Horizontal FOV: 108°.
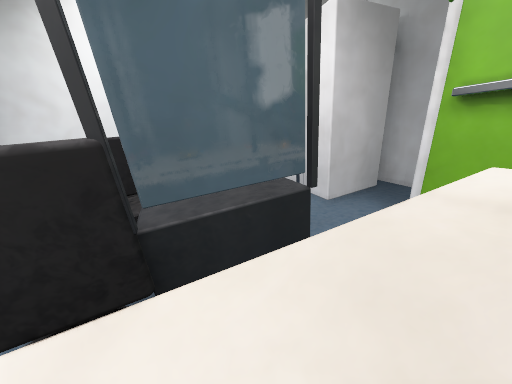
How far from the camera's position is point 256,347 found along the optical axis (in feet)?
0.428

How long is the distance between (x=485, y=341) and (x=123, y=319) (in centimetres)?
26.4

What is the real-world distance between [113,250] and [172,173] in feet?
0.725

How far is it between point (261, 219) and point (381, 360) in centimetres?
50.2

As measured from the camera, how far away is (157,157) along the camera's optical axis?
0.428 metres

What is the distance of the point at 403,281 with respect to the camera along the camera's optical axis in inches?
6.71

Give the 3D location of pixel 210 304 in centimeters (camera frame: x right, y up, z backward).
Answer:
(-4.0, -9.9, -16.6)

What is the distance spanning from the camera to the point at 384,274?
180mm

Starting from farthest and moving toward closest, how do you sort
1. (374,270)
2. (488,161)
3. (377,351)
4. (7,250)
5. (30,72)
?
(30,72) → (488,161) → (7,250) → (374,270) → (377,351)

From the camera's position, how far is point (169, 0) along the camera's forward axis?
0.363 m

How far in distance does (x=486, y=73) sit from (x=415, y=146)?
1446 millimetres

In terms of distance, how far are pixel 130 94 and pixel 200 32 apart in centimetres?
19.7

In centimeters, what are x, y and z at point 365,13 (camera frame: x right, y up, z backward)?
(104.4, 170.2, -179.1)

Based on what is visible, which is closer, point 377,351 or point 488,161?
point 377,351

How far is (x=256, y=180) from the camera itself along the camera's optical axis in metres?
0.551

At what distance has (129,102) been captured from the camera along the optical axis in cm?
38.0

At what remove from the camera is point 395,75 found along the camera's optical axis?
2.342m

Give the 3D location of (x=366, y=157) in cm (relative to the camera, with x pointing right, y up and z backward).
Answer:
(138.6, 43.3, -235.5)

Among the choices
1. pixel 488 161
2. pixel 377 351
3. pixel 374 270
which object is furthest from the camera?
pixel 488 161

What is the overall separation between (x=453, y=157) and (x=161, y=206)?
5.749 feet

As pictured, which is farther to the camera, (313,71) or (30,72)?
(30,72)

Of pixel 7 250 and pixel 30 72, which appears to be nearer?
pixel 7 250

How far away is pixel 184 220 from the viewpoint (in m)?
0.512
